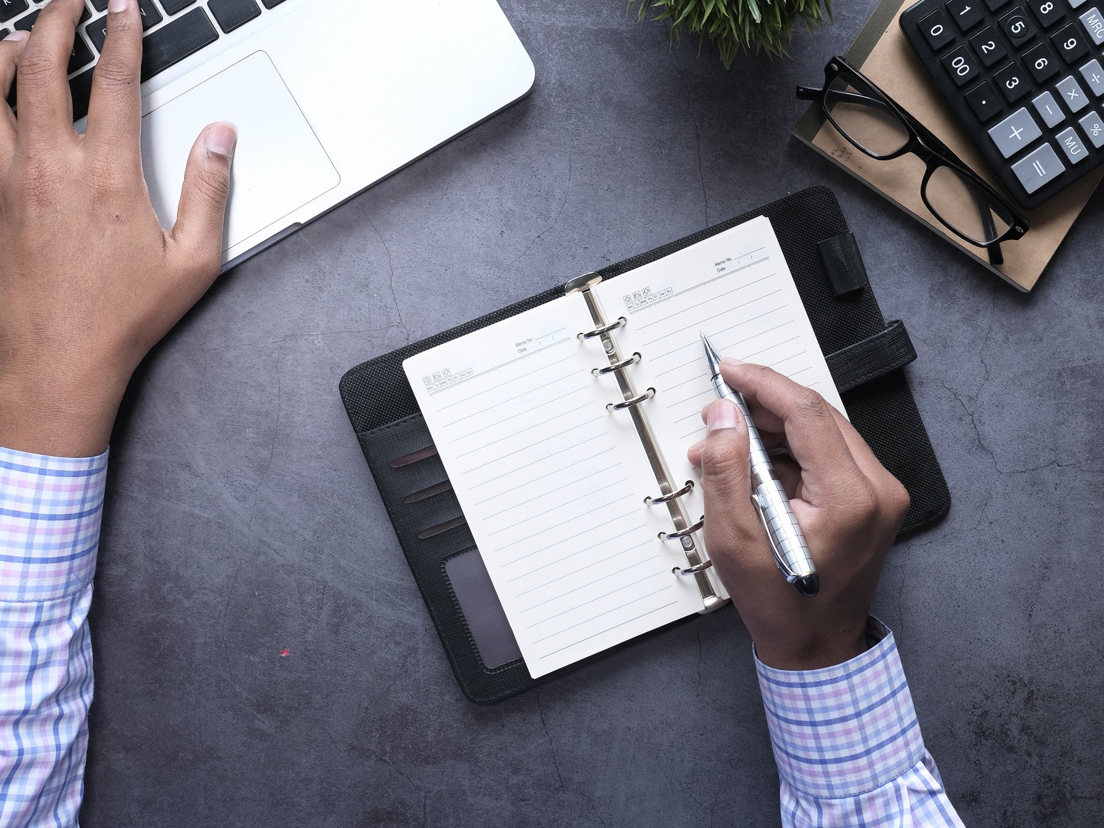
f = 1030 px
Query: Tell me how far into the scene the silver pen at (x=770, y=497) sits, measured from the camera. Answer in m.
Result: I'd say 0.460 meters.
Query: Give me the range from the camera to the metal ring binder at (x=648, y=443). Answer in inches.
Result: That's 20.5 inches.
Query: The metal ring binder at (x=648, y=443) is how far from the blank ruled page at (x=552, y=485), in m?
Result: Best guess: 0.053 meters.
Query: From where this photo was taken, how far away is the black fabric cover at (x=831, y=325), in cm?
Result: Maybe 53.1 centimeters.
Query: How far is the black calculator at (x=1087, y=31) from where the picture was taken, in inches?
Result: The camera is 20.2 inches from the black calculator at (x=1087, y=31).
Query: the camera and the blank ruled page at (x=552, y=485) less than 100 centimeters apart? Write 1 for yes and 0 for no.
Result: 1
